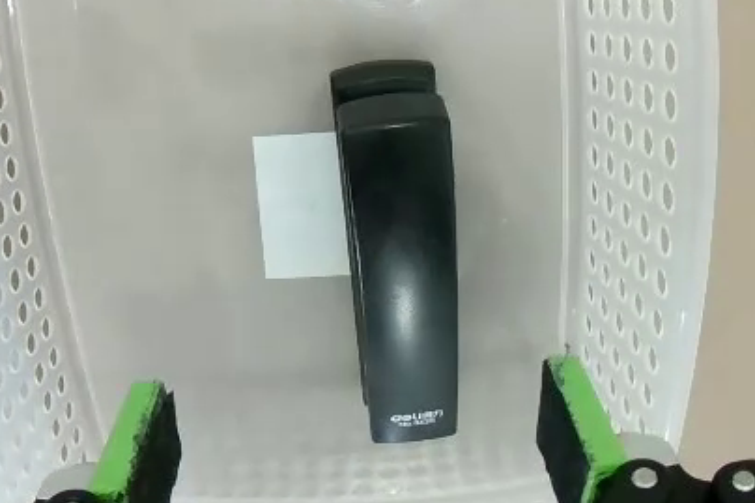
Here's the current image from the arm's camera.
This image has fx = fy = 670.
The range from the camera to the stapler near x=395, y=273 is 18.4 cm.
The real-world length of the stapler near x=395, y=273 comes to approximately 11.9 cm.
For the stapler near x=395, y=273, the width is 2.9 cm.
The camera is separated from the basket near x=628, y=85 by 18.2 cm.
In the real scene, the stapler near x=395, y=273 and the basket near x=628, y=85 are separated by 8.8 cm, point to point.
